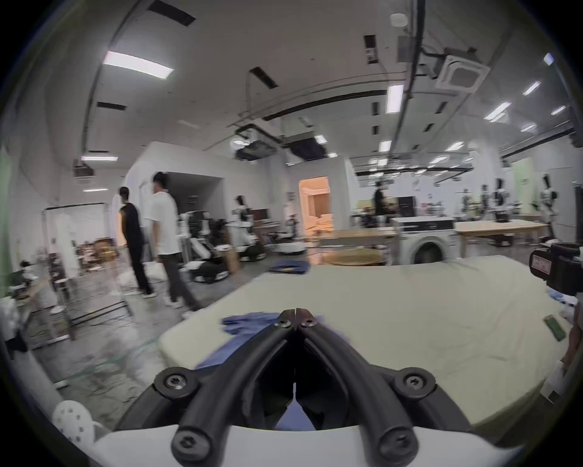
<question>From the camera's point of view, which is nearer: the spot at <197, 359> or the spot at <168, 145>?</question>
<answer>The spot at <197, 359>.</answer>
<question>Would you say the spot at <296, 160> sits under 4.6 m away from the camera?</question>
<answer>No.</answer>
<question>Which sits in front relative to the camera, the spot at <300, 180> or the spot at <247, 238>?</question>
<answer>The spot at <247, 238>.</answer>
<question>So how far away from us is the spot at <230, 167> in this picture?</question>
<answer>Roughly 5.07 m.</answer>
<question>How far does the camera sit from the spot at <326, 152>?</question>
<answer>Roughly 6.11 m.</answer>
